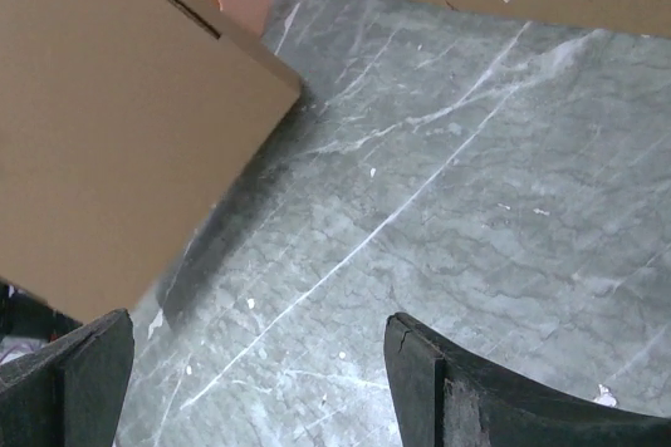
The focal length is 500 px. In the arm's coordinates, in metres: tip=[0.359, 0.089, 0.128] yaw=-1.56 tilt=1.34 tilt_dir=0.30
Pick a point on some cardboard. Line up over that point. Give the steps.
Cardboard: at (111, 103)
Where the gripper would land: (475, 351)
Offset right in the image ~ -0.158 m
Offset up in the image ~ 0.161 m
Image right, in the arm's axes = (cos(yaw), sin(yaw)) = (cos(-1.56), sin(-1.56)) = (0.011, -1.000)
Image up, in the arm's axes = (-sin(yaw), cos(yaw)) = (1.000, 0.011)
Move = offset right * image right + offset up * image up = -0.158 * (0.011, -1.000) + 0.161 * (1.000, 0.011) = (0.159, 0.160) m
Target = tip + move = (0.359, 0.089) + (0.159, 0.160) = (0.518, 0.249) m
Distance to move = sqrt(0.159**2 + 0.160**2) = 0.226 m
Already lined up (within 0.02 m)? 0.226 >= 0.02, so no
